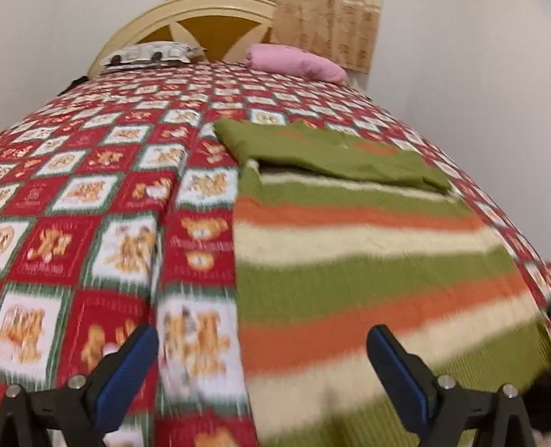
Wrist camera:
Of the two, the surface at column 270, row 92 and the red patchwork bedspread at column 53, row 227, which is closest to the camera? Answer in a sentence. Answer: Comparing the surface at column 270, row 92 with the red patchwork bedspread at column 53, row 227, the nearer to the camera is the red patchwork bedspread at column 53, row 227.
